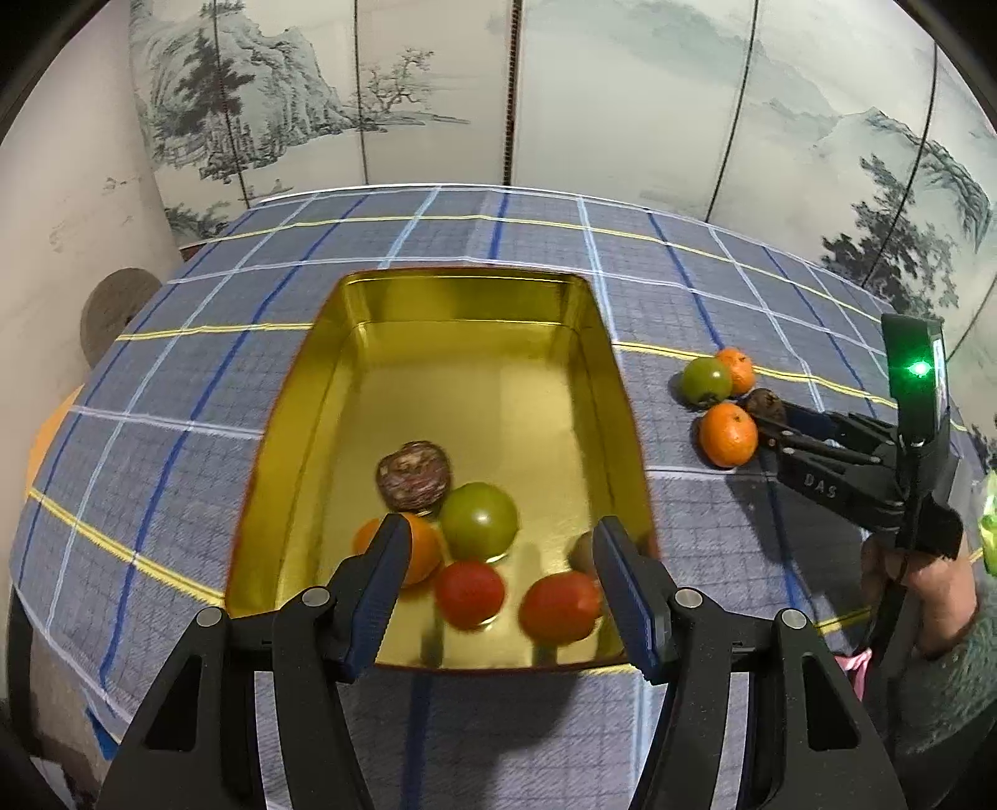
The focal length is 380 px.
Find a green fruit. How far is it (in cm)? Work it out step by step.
Pixel: (479, 521)
Edges: (463, 485), (495, 558)
Size in the image = √((495 - 463)² + (558 - 485)²) = 80 px
Actual size ≈ 3.6 cm
Distance = focal length × actual size / size in the image = 380 × 3.6 / 80 = 17.1 cm
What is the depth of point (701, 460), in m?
0.219
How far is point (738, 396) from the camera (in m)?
0.247
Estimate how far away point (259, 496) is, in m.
0.148
